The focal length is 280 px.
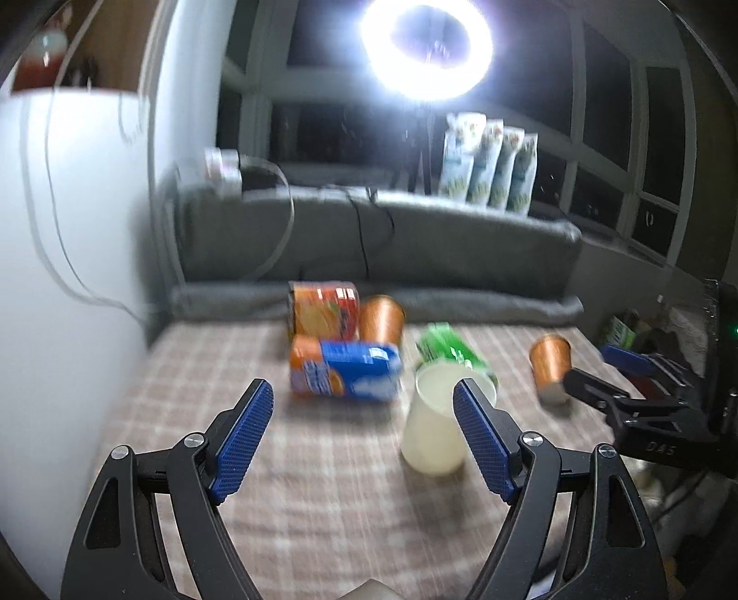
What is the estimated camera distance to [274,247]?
445 mm

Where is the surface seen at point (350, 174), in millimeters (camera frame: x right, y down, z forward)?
(-59, -573, 1128)

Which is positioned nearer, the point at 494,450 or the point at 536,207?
the point at 494,450

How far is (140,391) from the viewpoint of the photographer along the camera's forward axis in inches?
10.78

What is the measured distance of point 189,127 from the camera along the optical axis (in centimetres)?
43.1

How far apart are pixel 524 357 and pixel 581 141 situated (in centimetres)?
153.7

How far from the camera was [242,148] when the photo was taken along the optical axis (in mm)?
927

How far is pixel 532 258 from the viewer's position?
0.510m

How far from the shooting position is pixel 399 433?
0.956ft

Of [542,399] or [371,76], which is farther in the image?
[371,76]

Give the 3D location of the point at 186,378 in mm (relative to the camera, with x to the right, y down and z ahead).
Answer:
(-235, 93, 314)

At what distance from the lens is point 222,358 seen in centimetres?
35.9

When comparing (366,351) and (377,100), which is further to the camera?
(377,100)

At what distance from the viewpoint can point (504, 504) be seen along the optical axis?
0.206 m

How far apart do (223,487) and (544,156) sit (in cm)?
169.6

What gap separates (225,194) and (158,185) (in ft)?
0.507

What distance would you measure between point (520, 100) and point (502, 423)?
1.559 metres

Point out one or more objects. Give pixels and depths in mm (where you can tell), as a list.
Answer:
- checked tablecloth (323, 485): 226 mm
- orange-red can (325, 312): 373 mm
- cream cup (431, 429): 215 mm
- orange cup (550, 367): 328 mm
- ring light (427, 51)
- blue-orange can (346, 372): 299 mm
